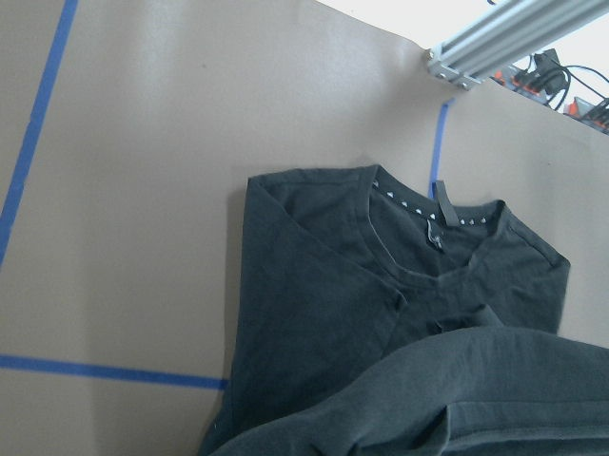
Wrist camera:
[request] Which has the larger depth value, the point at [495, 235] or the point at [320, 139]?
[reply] The farther one is the point at [495, 235].
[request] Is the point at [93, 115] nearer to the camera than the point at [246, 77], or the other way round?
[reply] The point at [93, 115].
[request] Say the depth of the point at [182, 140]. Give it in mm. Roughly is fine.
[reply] 407 millimeters.
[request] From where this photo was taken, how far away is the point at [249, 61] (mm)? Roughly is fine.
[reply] 440 millimeters.
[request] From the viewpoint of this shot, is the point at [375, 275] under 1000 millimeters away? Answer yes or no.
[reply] Yes
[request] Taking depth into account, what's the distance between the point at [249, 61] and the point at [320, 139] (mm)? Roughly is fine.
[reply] The distance is about 104 millimeters.
